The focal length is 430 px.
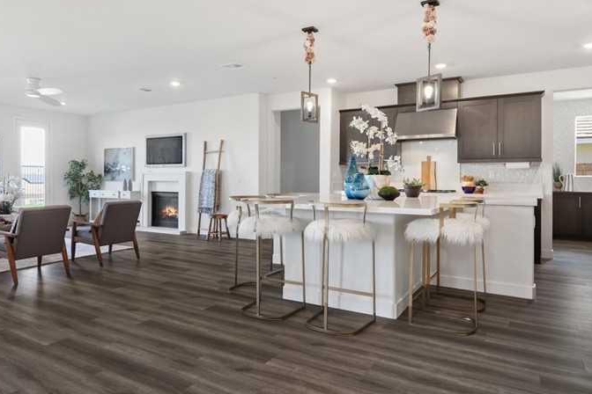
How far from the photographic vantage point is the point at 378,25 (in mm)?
4277

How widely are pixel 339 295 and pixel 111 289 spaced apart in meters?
2.25

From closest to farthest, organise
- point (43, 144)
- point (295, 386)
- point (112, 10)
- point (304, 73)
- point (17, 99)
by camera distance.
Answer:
1. point (295, 386)
2. point (112, 10)
3. point (304, 73)
4. point (17, 99)
5. point (43, 144)

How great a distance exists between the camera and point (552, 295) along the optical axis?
14.5 feet

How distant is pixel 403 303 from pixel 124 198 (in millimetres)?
7096

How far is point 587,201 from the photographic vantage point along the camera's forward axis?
27.2 feet

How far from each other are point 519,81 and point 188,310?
5.70m

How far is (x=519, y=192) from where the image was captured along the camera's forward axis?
21.4ft

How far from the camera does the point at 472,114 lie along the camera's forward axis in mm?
6656

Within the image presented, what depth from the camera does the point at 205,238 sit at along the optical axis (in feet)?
25.9

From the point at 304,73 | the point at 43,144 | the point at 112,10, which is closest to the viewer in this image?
the point at 112,10

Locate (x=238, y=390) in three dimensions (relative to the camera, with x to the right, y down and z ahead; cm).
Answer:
(-32, 103, 238)

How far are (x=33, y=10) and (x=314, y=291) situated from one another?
3.61m

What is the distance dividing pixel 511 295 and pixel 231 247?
13.3 ft

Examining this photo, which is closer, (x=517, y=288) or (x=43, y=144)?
(x=517, y=288)

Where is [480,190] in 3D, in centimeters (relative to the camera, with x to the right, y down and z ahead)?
(258, -11, 641)

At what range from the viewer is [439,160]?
23.6ft

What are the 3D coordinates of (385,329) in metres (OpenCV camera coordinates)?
(0.65, 0.97, 3.37)

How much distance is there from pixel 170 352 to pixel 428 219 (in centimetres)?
218

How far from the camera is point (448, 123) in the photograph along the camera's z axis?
675 centimetres

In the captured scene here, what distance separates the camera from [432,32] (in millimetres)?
3716

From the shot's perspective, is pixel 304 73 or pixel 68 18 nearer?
pixel 68 18

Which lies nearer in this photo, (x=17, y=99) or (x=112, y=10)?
(x=112, y=10)
